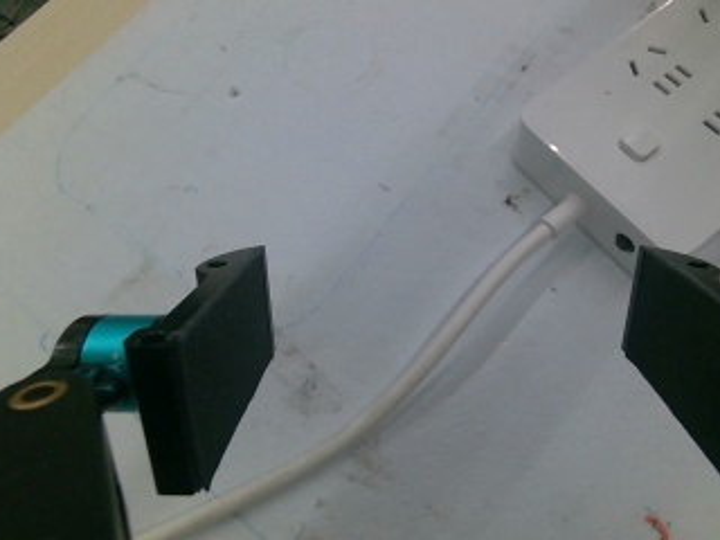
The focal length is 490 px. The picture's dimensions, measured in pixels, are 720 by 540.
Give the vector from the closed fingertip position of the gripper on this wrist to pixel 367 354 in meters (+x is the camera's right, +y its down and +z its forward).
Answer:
(-0.017, 0.027, 0.090)

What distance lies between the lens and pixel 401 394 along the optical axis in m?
0.191

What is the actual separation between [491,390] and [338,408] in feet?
0.200

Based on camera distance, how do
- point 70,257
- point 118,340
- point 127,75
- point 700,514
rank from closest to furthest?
1. point 118,340
2. point 700,514
3. point 70,257
4. point 127,75

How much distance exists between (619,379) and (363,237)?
0.397ft

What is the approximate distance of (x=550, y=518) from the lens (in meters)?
0.169

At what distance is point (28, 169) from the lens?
269 mm

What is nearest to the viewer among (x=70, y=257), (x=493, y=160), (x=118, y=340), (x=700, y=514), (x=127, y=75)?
(x=118, y=340)

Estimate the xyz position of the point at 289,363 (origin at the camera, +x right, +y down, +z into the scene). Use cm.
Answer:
(-2.9, 3.9, 20.7)

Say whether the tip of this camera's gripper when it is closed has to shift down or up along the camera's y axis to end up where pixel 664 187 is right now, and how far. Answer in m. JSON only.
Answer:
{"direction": "up", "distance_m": 0.038}

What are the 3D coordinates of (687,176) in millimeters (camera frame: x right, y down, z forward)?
(123, -35, 172)

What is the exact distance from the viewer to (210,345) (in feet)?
0.274

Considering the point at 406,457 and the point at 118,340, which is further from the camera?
the point at 406,457

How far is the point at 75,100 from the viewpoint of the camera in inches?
11.09

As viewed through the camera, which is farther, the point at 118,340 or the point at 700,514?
the point at 700,514

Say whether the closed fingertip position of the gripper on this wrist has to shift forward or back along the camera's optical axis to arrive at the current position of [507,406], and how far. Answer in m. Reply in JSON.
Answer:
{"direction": "forward", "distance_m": 0.072}

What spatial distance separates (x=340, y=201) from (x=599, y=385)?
0.446ft

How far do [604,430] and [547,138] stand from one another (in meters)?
0.115

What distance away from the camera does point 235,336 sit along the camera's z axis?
0.308 feet

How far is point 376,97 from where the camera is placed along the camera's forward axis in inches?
9.68

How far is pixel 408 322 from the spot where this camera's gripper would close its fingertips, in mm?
92

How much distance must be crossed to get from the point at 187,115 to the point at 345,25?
9.7 centimetres

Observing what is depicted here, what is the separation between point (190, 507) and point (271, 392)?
0.051m

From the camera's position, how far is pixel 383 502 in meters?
0.181

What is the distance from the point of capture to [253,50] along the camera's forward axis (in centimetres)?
27.2

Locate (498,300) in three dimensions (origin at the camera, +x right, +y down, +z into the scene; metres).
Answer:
(0.058, 0.013, 0.199)

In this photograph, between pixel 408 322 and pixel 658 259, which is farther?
pixel 408 322
